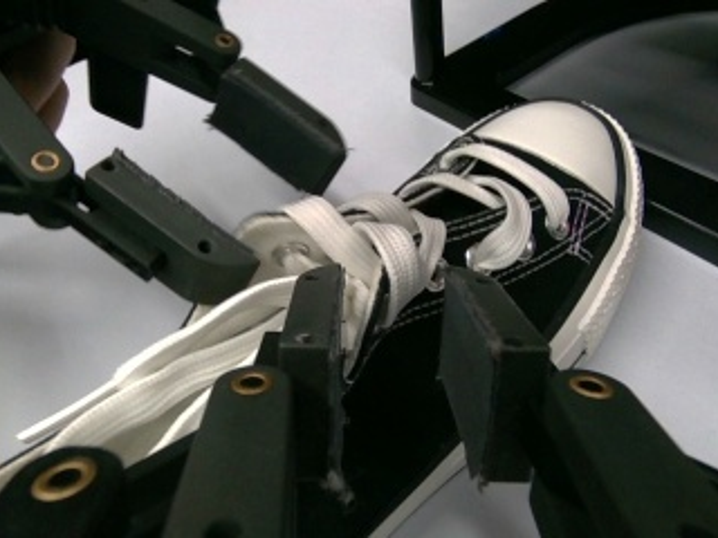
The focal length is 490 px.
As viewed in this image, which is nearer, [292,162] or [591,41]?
[292,162]

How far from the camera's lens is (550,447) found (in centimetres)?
6.5

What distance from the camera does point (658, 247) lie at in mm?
199

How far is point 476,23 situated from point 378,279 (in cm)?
29.6

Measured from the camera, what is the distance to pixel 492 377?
71mm

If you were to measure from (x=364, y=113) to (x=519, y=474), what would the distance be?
0.838ft

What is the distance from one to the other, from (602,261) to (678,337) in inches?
2.19

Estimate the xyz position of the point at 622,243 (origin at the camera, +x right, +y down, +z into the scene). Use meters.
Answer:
(0.083, -0.008, 0.156)

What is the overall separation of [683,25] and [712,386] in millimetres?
233

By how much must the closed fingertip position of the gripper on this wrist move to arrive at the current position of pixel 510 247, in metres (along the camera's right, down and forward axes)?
(0.036, -0.012, 0.024)

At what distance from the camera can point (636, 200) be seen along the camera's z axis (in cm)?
16.9

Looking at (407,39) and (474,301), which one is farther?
(407,39)

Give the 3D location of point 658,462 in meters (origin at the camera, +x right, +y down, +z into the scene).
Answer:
(0.032, 0.021, 0.053)

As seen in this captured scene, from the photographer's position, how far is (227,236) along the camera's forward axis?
0.112 metres

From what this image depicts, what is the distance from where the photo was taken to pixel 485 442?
0.072 meters

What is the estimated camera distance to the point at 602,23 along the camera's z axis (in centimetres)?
30.5

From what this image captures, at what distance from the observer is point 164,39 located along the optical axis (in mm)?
137

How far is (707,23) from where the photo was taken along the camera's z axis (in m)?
0.285

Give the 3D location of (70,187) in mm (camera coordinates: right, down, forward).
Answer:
(-59, -17, 98)

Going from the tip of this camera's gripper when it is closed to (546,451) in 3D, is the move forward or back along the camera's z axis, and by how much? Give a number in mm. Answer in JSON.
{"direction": "back", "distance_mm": 47}

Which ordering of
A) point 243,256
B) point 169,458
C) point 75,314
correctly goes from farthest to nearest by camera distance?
1. point 75,314
2. point 243,256
3. point 169,458

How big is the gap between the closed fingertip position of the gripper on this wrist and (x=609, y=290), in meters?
0.074

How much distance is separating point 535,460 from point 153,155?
0.306 m

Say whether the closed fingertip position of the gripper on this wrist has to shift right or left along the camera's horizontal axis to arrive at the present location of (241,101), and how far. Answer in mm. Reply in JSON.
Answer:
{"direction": "left", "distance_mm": 38}

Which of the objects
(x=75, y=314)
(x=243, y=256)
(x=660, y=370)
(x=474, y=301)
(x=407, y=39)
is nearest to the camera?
(x=474, y=301)

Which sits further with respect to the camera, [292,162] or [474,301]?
[292,162]
